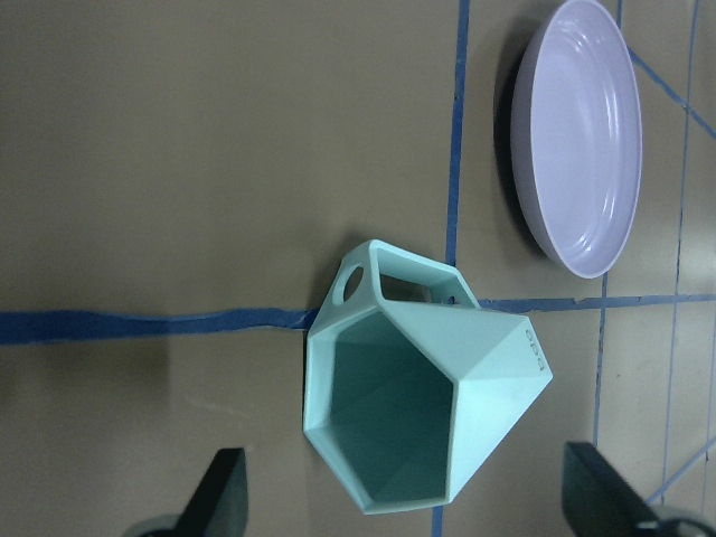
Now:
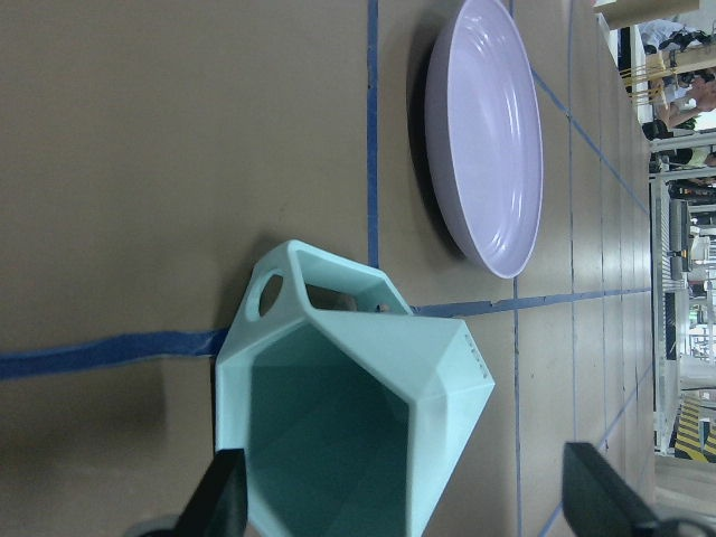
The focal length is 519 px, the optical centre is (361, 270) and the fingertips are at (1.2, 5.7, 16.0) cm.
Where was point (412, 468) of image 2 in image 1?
[452, 438]
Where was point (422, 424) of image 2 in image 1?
[464, 403]
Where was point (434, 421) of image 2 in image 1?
[478, 402]
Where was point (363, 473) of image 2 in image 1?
[422, 439]
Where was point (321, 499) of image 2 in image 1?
[387, 455]
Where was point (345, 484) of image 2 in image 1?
[407, 446]
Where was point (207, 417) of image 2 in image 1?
[299, 378]
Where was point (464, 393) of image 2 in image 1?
[514, 381]
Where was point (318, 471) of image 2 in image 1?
[388, 433]
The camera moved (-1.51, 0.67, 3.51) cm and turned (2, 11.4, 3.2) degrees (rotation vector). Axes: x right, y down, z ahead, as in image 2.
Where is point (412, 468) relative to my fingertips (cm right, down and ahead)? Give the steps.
Match in image 1: (452, 438)
Lens distortion: small
Without the rotation = (452, 438) rotated by (-2, -11.4, -3.2) degrees = (358, 453)
Shift in x = 358 - 412 = -54 px
Pixels from centre = 358 - 361 = -3 px
Depth = (focal length * move right - pixels from centre * move ahead) / shift = (519 * (-1.51) - (-3) * 3.51) / (-54) = (-783.69 - (-10.53)) / (-54) = -773.16 / (-54) = 14.3 cm
Right of the camera = (x - centre x) * depth / focal length = (412 - 361) * 14.3 / 519 = 1.4 cm
Down from the camera = (y - centre y) * depth / focal length = (468 - 270) * 14.3 / 519 = 5.5 cm
From the fingertips = (right, down, depth) - fingertips = (1.4, 5.5, 14.3) - (1.2, 5.7, 16.0) = (0.2, -0.2, -1.7) cm
Between the fingers? yes
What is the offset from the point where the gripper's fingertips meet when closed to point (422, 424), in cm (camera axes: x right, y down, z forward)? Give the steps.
Match in image 1: (464, 403)
Lens distortion: small
Without the rotation = (464, 403) rotated by (-2, -11.4, -3.2) degrees = (368, 417)
Shift in x = 368 - 422 = -54 px
Pixels from centre = 368 - 361 = 7 px
Depth = (focal length * move right - pixels from centre * move ahead) / shift = (519 * (-1.51) - 7 * 3.51) / (-54) = (-783.69 - 24.57) / (-54) = -808.26 / (-54) = 15.0 cm
Right of the camera = (x - centre x) * depth / focal length = (422 - 361) * 15.0 / 519 = 1.8 cm
Down from the camera = (y - centre y) * depth / focal length = (424 - 270) * 15.0 / 519 = 4.5 cm
From the fingertips = (right, down, depth) - fingertips = (1.8, 4.5, 15.0) - (1.2, 5.7, 16.0) = (0.6, -1.2, -1.0) cm
Between the fingers? maybe
